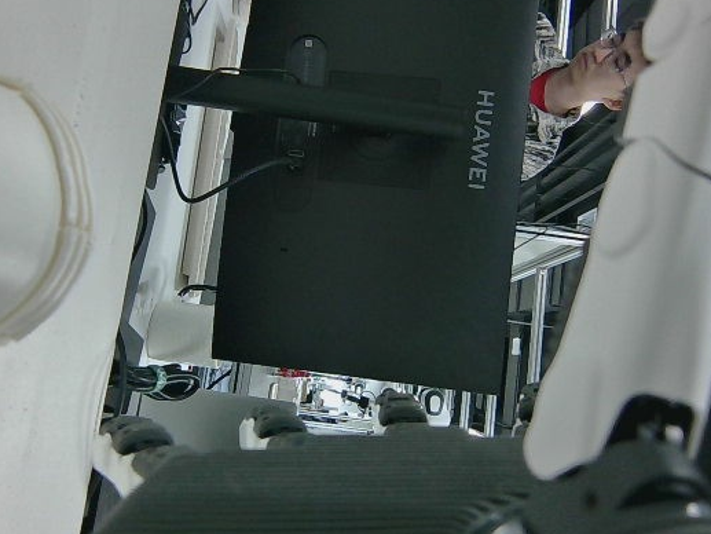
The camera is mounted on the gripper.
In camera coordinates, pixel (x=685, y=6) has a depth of 10 cm.
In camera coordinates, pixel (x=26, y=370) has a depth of 33 cm.
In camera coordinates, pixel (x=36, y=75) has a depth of 29 cm.
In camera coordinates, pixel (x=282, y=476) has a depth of 9 cm.
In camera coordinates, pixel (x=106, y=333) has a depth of 44 cm.
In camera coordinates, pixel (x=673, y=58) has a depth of 10 cm.
